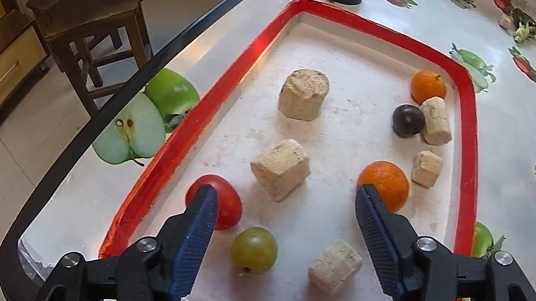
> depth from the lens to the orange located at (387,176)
6.4 in
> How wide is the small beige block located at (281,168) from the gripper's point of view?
1.3 in
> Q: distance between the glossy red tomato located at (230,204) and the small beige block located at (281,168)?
1.4 in
